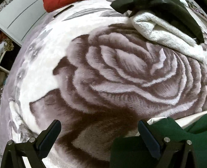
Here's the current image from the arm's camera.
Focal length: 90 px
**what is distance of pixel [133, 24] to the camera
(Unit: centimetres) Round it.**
The distance from the camera to pixel [133, 24] is 19 centimetres.

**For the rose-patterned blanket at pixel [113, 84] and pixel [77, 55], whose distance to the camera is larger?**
Between the rose-patterned blanket at pixel [113, 84] and pixel [77, 55], the one lying at greater depth is pixel [77, 55].

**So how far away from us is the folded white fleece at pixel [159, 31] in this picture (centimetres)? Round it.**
The camera sees the folded white fleece at pixel [159, 31] at a depth of 17 centimetres.

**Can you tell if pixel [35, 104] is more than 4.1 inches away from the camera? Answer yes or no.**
Yes.

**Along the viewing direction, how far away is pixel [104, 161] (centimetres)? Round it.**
The estimated depth of pixel [104, 161] from the camera is 12 centimetres.

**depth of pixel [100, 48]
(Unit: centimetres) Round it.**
The z-distance from the camera to pixel [100, 48] is 21 centimetres.

